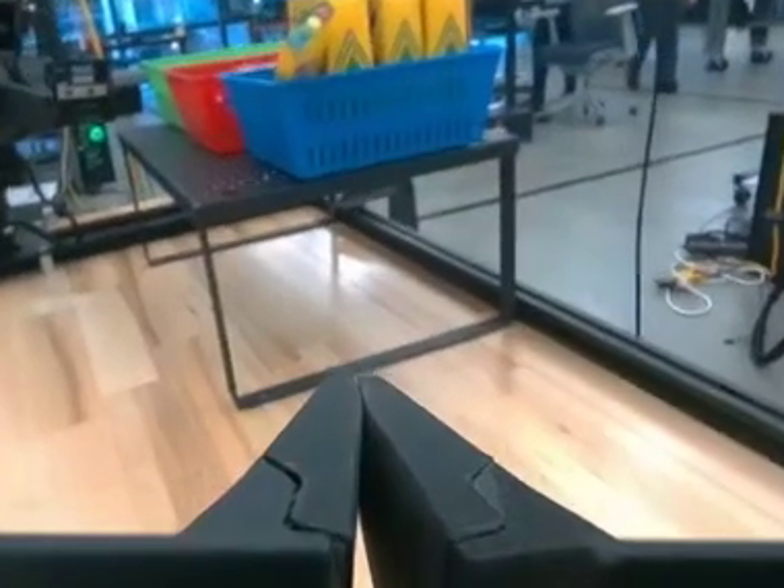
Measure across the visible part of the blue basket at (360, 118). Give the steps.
True size: about 15.2 cm
Edges: (241, 129), (488, 101)
Apparent size = sqrt((488 - 241)^2 + (129 - 101)^2) = 249 px
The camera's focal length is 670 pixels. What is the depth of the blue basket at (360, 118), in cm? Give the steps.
Distance = focal length * true size / apparent size = 670 * 15.2 / 249 = 40.9 cm
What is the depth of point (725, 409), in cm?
35.2
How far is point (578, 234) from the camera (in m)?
2.942
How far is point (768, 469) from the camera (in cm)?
32.6
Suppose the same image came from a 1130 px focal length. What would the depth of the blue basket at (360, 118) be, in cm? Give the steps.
Distance = focal length * true size / apparent size = 1130 * 15.2 / 249 = 69.0 cm
